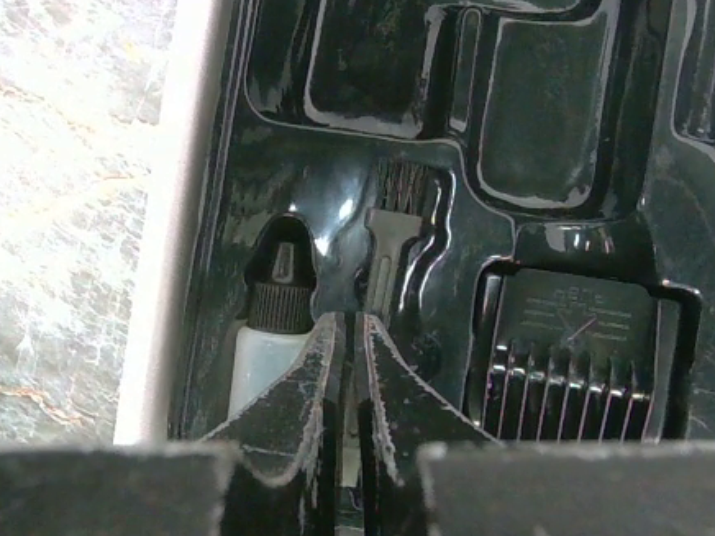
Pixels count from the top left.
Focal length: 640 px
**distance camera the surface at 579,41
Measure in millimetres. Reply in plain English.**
The estimated depth of the surface at 579,41 from the camera is 184 millimetres.

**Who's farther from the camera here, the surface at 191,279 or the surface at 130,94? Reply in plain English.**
Out of the surface at 191,279 and the surface at 130,94, the one further from the camera is the surface at 130,94.

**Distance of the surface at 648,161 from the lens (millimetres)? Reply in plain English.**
The z-distance from the camera to the surface at 648,161 is 150 millimetres.

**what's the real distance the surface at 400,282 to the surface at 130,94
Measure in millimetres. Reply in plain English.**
The distance separating the surface at 400,282 and the surface at 130,94 is roughly 125 millimetres.

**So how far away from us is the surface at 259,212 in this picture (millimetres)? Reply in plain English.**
The distance from the camera to the surface at 259,212 is 160 millimetres.

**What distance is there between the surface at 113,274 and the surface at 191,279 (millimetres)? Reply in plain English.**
The surface at 191,279 lies at a distance from the surface at 113,274 of about 73 millimetres.

